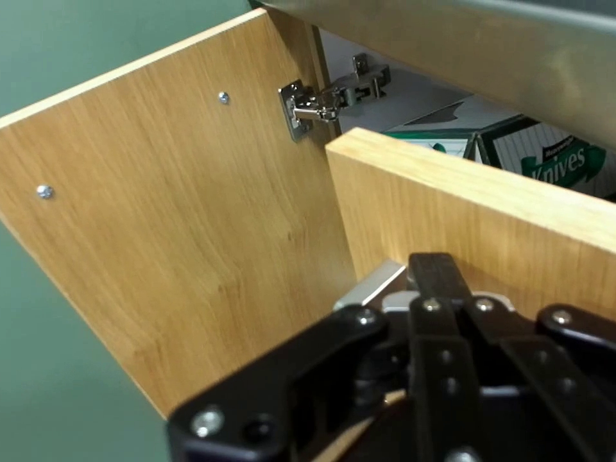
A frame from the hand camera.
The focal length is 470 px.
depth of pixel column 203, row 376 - 49.6 centimeters
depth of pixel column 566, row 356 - 9.5 centimeters
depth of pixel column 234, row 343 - 51.1 centimeters
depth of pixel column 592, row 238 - 12.2 centimeters
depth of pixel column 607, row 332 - 10.8 centimeters
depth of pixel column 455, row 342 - 10.1 centimeters
